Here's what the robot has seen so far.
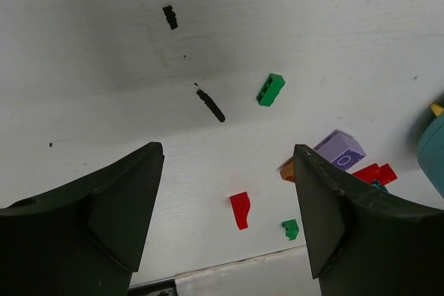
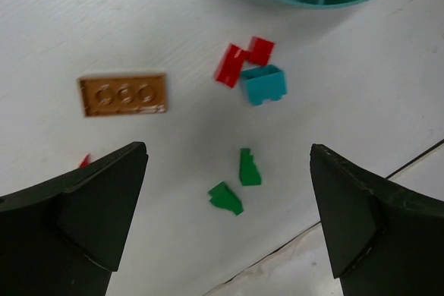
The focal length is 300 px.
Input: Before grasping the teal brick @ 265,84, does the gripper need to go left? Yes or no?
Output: No
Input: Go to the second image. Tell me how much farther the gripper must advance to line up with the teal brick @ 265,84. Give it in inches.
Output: 3.3 inches
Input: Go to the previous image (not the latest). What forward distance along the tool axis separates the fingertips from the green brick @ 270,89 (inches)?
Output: 2.6 inches
